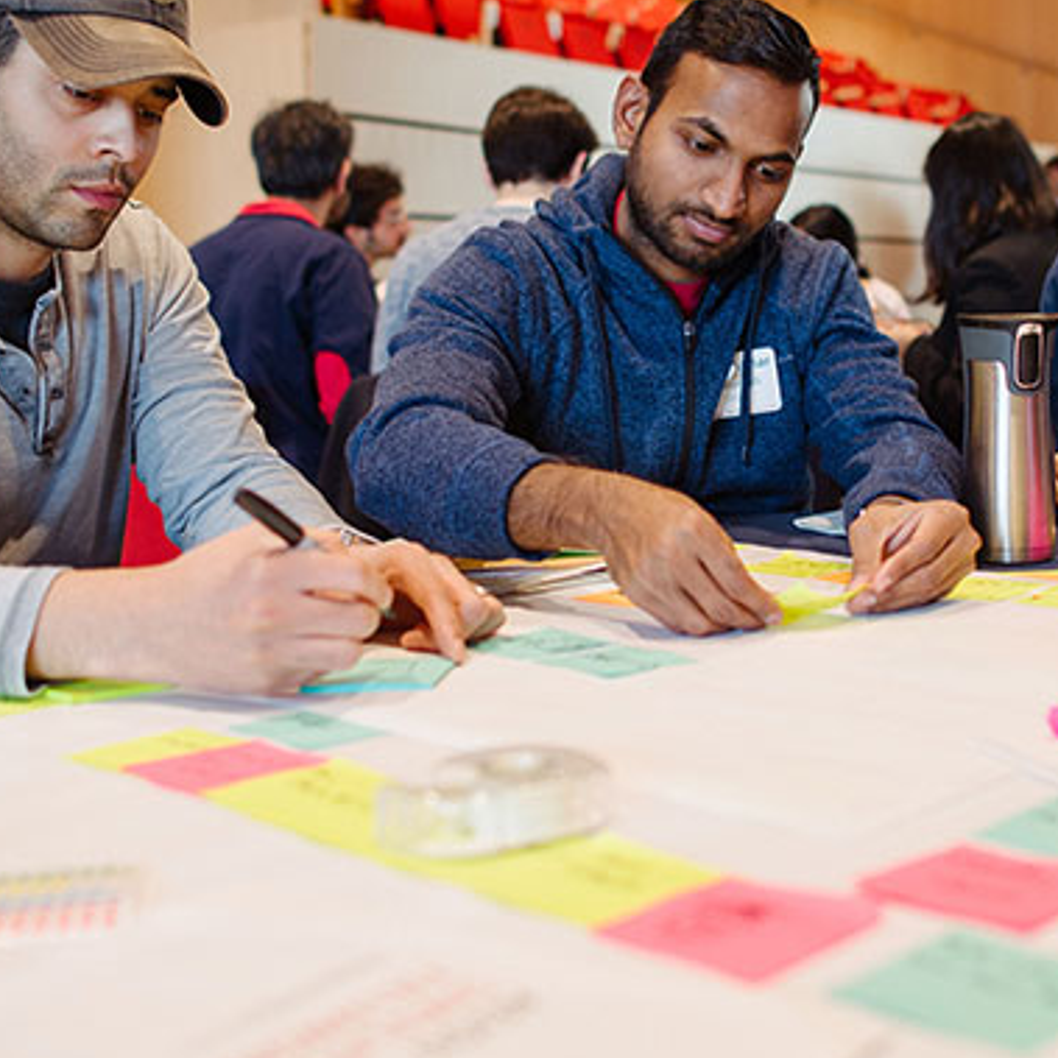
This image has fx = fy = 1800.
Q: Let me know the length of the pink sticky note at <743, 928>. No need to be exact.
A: 0.11 m
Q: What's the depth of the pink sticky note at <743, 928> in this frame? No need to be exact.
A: 0.75 m
